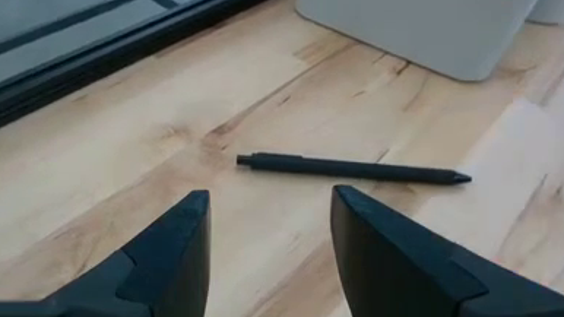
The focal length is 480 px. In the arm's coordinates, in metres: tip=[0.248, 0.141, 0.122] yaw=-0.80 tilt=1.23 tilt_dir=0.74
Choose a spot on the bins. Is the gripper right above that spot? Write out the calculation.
Bins: at (418, 5)
Where the gripper would land: below the image
Error right in the image ≈ 0.141 m
Error up in the image ≈ 0.259 m
Image right, in the arm's axes = (cos(yaw), sin(yaw)) = (cos(-0.80), sin(-0.80)) = (0.697, -0.717)
Image up, in the arm's axes = (-sin(yaw), cos(yaw)) = (0.717, 0.697)
Move = error right × image right + error up × image up = 0.141 × (0.697, -0.717) + 0.259 × (0.717, 0.697) = (0.284, 0.079) m
New position = tip + move = (0.248, 0.141) + (0.284, 0.079) = (0.532, 0.220) m
Length of the move = √(0.284² + 0.079²) = 0.295 m
Lined up (within 0.02 m)? 0.295 ≥ 0.02, so no
